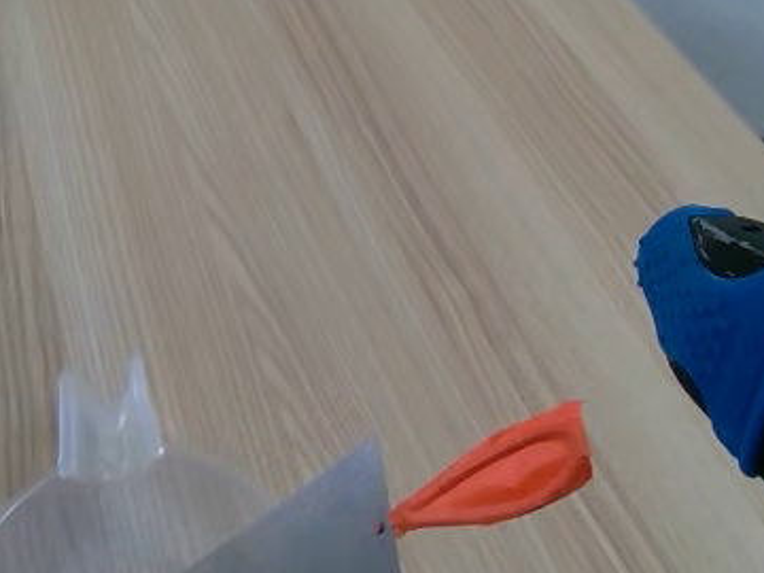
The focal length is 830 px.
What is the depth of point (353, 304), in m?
0.387
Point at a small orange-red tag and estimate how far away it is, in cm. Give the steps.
Position in the image: (499, 478)
Edge pixels: (478, 446), (509, 518)
Size in pixels = √((509 − 478)² + (518 − 446)²) = 78 px
Actual size ≈ 1.6 cm
Depth = focal length × actual size ÷ size in pixels = 830 × 1.6 ÷ 78 = 17.0 cm
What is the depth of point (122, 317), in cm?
37.0
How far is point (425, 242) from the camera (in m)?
0.414
